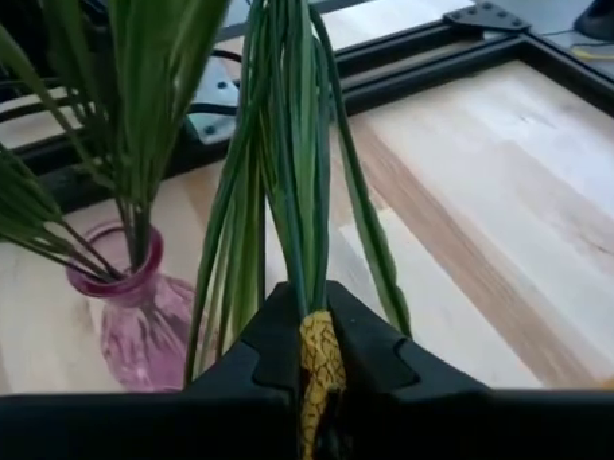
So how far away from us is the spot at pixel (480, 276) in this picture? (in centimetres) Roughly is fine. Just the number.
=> 29
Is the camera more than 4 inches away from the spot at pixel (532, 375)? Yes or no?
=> Yes
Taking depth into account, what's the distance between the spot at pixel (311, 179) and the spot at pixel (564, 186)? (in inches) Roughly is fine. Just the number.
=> 12
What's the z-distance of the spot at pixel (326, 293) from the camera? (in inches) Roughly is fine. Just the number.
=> 4
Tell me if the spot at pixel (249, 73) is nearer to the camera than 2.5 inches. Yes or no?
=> No
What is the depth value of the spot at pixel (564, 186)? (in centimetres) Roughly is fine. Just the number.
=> 34
